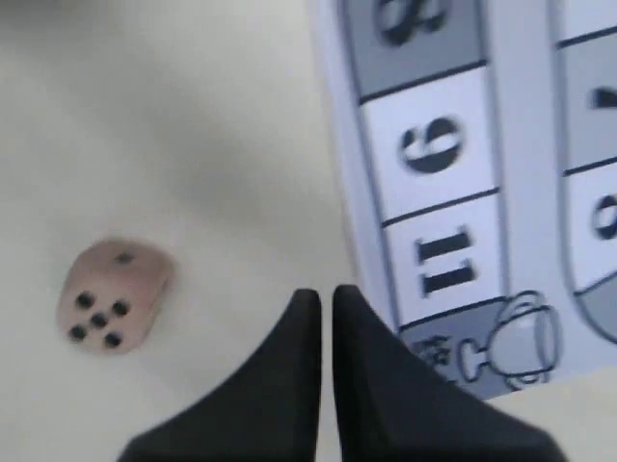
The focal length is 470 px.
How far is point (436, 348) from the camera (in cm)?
20.2
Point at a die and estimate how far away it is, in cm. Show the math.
Location: (117, 281)
Edge pixels: (89, 350), (133, 240)
Size in the image = √((133 - 89)² + (350 - 240)²) = 118 px
Physical size ≈ 4.1 cm
Depth = focal length · physical size / size in the image = 470 · 4.1 / 118 = 16.3 cm
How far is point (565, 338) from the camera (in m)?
0.20
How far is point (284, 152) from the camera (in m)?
0.17
